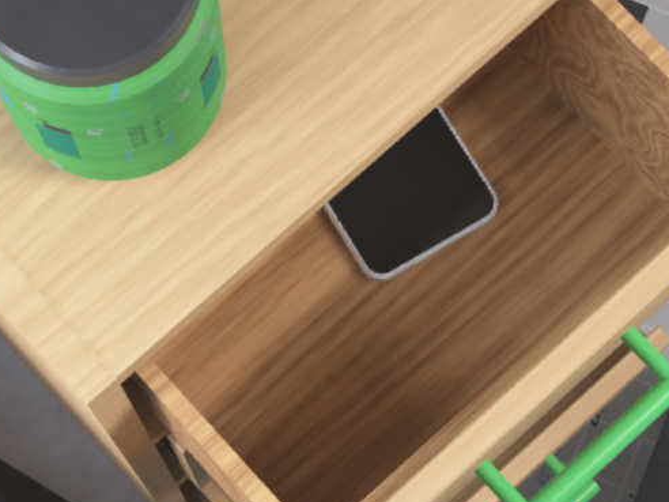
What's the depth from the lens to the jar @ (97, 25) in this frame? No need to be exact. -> Around 61 centimetres
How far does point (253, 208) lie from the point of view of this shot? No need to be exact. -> Around 72 centimetres
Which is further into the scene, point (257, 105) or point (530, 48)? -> Point (530, 48)
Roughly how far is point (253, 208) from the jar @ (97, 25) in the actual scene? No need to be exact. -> Around 13 centimetres
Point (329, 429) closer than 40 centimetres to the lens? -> No
